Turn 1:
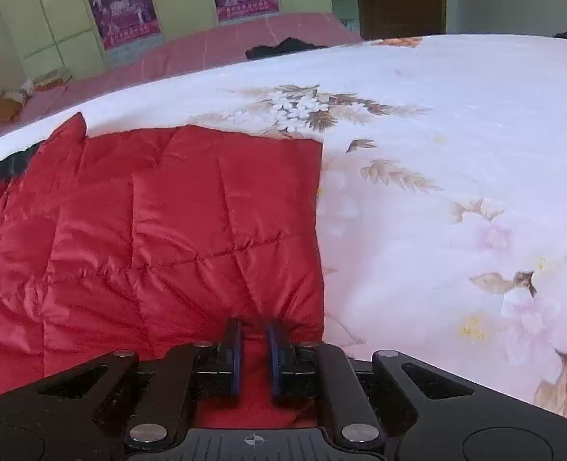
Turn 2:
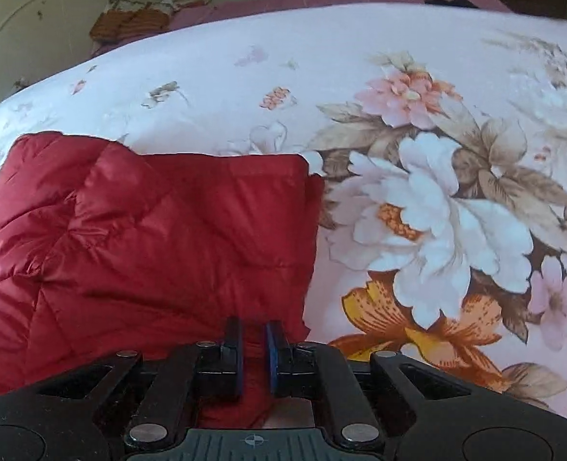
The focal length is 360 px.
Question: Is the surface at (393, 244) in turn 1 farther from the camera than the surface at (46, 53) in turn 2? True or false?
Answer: false

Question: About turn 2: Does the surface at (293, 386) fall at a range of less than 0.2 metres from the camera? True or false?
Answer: true

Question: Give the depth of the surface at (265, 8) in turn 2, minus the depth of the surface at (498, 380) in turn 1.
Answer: 1.183 metres

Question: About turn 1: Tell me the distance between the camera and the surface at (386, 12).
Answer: 2.252 metres

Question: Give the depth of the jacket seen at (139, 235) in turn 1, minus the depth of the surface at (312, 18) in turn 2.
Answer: -0.230 metres

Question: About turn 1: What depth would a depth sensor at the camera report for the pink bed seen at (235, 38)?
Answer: 1.379 metres

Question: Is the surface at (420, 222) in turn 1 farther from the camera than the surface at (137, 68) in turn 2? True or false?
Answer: false

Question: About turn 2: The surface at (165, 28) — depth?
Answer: 1.363 metres

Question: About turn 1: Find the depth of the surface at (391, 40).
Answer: 0.454 metres

